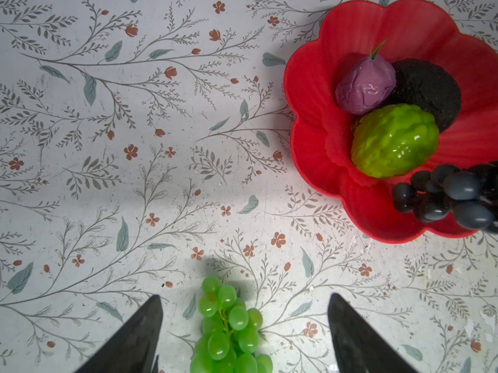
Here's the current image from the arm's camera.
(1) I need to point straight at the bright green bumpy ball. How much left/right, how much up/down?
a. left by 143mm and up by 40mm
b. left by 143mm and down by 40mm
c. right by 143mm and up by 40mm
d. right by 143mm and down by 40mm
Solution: c
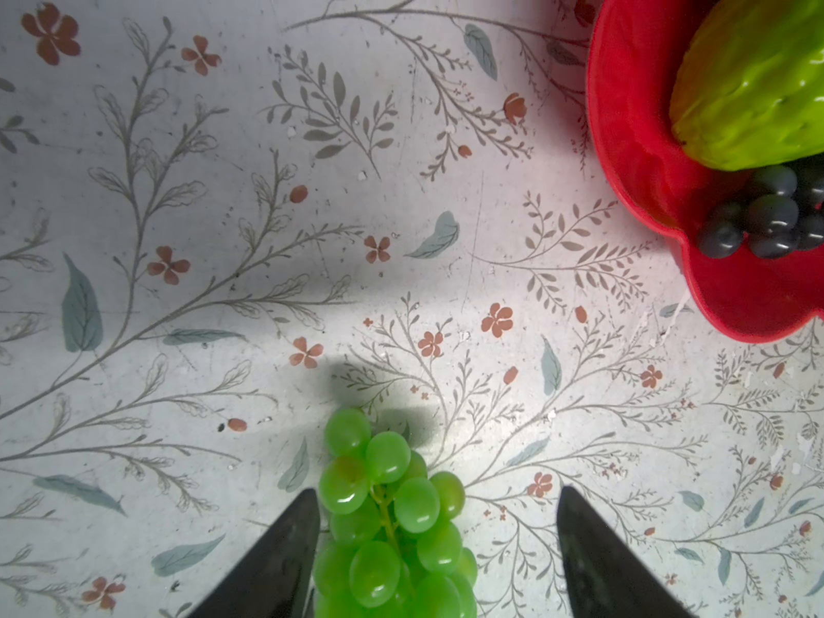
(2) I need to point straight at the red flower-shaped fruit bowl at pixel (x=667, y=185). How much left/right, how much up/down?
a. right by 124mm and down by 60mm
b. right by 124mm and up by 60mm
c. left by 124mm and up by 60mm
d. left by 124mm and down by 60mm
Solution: b
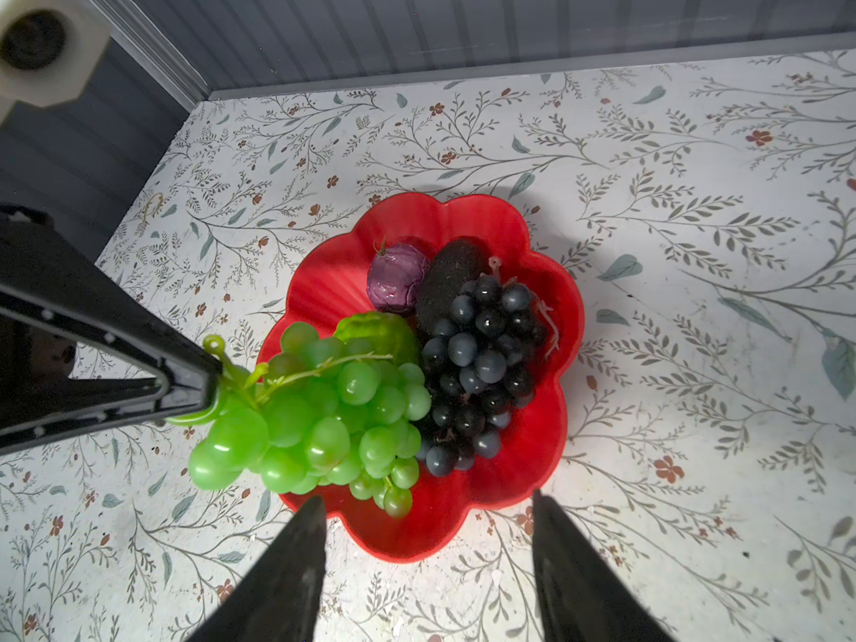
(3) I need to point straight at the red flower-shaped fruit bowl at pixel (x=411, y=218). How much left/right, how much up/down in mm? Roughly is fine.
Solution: Left by 14mm and up by 9mm
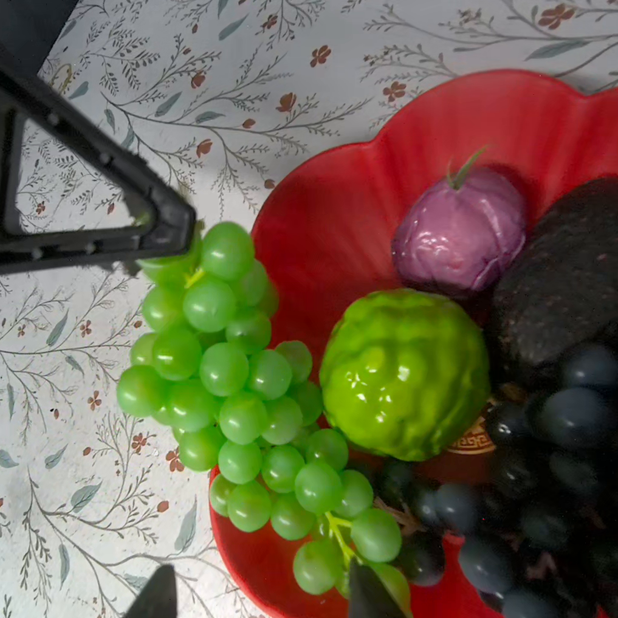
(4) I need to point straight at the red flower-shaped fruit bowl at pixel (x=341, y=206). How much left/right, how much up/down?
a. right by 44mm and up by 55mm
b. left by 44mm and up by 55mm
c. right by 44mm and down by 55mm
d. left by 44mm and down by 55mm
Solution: a
